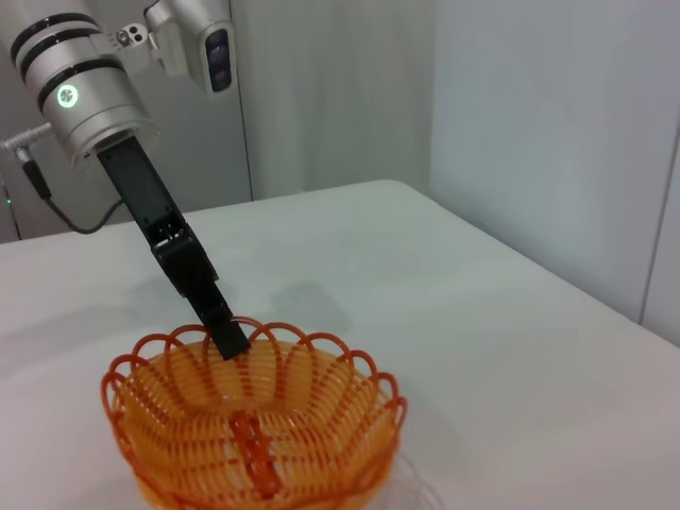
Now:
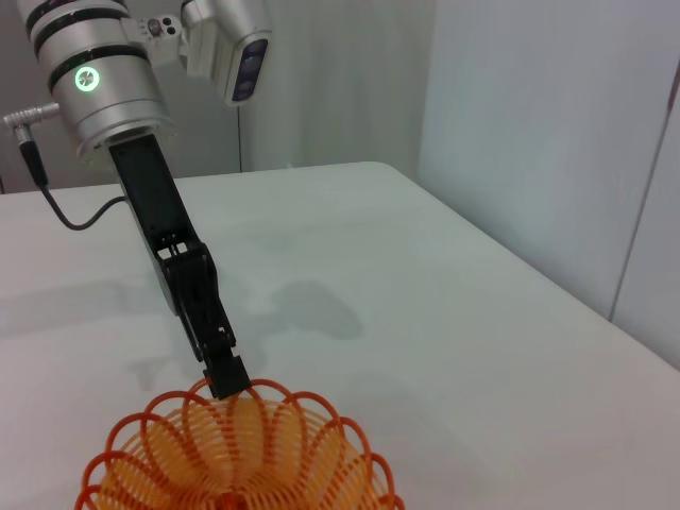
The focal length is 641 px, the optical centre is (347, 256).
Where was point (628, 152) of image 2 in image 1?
[643, 150]
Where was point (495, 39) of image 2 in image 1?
[497, 48]
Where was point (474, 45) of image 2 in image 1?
[475, 56]
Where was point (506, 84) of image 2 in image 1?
[511, 92]
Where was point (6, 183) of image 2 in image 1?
[22, 228]
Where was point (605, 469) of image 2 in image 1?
[649, 481]
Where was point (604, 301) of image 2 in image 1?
[631, 304]
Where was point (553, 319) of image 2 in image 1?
[580, 327]
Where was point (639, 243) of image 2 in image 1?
[663, 243]
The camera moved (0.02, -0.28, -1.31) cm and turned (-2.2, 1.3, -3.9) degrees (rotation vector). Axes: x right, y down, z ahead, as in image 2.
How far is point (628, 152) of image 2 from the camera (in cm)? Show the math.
In image 1: (643, 150)
Lens distortion: small
Without the rotation = (643, 150) rotated by (2.2, -1.3, 3.9) degrees = (635, 146)
Parallax in x = 635 - 628 = 7 px, too small to triangulate
Estimated depth: about 55.5 cm
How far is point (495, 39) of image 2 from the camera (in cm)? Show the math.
In image 1: (497, 48)
Lens distortion: small
Without the rotation = (497, 48) rotated by (2.2, -1.3, 3.9) degrees = (498, 32)
Parallax in y = 32 - 39 = -7 px, too small to triangulate
Estimated depth: about 68.6 cm
